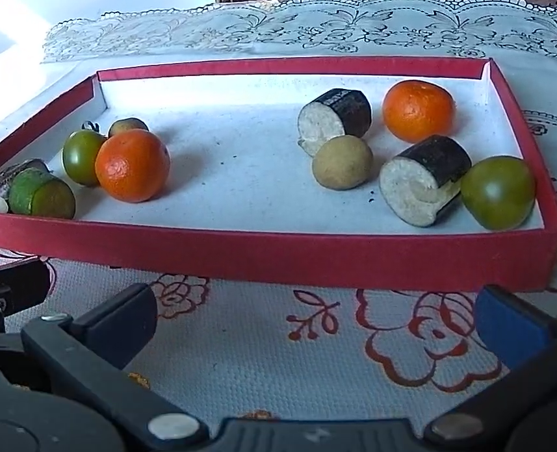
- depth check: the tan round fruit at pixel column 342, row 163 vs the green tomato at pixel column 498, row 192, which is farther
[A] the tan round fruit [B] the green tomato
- [A]
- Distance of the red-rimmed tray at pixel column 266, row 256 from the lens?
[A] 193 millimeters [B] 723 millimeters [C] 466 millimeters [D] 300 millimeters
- [A]
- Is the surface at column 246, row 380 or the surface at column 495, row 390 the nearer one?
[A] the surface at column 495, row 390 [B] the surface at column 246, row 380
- [A]
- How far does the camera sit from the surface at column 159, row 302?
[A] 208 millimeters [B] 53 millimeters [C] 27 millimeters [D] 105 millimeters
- [A]
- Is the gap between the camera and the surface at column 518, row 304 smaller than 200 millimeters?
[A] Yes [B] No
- [A]
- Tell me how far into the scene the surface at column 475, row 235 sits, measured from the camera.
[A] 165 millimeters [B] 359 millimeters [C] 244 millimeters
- [A]
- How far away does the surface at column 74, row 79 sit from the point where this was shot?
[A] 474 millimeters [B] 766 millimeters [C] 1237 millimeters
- [A]
